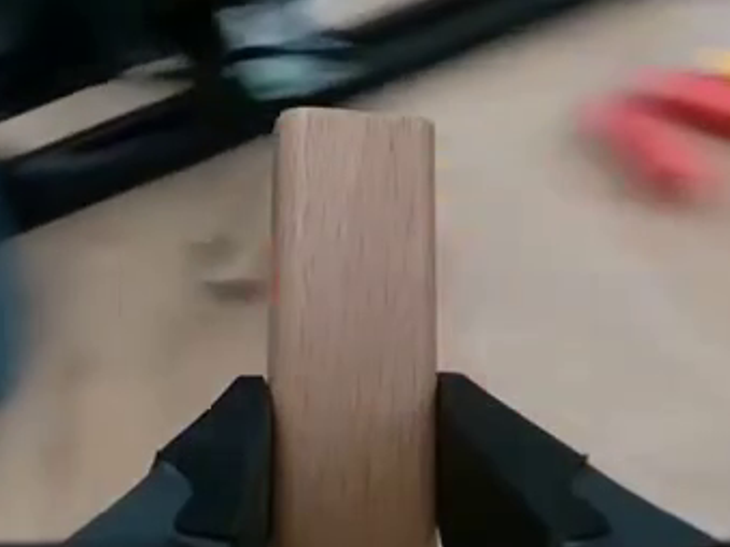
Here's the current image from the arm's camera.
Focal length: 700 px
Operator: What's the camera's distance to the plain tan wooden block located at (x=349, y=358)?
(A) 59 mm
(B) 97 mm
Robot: (B)
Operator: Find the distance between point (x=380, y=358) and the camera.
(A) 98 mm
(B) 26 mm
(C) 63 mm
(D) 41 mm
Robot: (A)
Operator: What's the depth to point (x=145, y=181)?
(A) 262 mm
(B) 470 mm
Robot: (B)
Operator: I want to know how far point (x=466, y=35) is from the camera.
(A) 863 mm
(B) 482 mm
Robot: (B)
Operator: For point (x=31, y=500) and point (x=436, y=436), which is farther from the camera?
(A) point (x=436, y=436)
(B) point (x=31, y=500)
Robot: (B)
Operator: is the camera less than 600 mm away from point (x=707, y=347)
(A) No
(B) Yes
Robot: (B)
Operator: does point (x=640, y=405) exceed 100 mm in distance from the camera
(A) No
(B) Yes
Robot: (B)
